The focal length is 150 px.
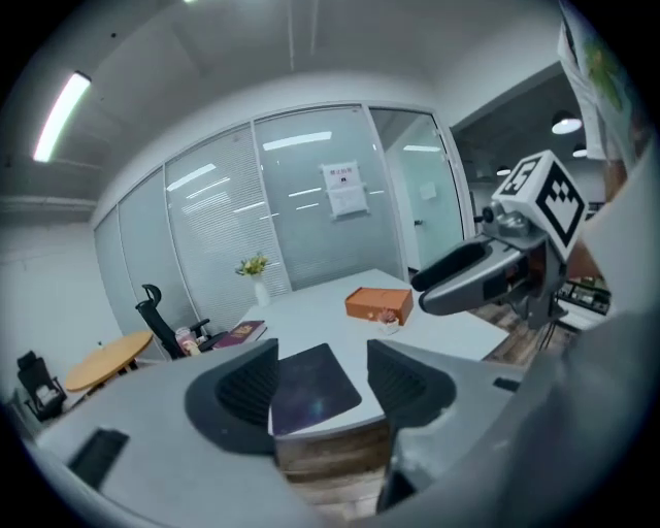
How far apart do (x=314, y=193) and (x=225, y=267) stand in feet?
3.484

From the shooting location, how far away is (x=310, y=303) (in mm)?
883

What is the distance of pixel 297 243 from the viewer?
4.404 ft

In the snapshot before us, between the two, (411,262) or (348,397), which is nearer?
(348,397)

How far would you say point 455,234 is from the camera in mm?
1641

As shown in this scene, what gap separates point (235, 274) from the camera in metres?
1.323

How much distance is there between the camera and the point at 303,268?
138.0cm

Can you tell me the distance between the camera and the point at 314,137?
1204 millimetres

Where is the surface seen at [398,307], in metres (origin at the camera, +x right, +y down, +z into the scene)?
(0.234, 0.145, 0.481)

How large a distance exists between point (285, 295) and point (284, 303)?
0.181m

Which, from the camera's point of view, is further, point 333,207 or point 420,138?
point 420,138

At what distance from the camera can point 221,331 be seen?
54.74 inches

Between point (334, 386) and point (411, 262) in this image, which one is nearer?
point (334, 386)

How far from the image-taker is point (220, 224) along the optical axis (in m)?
1.241

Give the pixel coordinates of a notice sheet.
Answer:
(345, 190)

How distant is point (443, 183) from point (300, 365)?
7.710 feet

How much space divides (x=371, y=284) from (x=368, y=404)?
73.1 centimetres

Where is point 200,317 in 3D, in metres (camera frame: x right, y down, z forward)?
(-1.368, 0.570, 1.350)
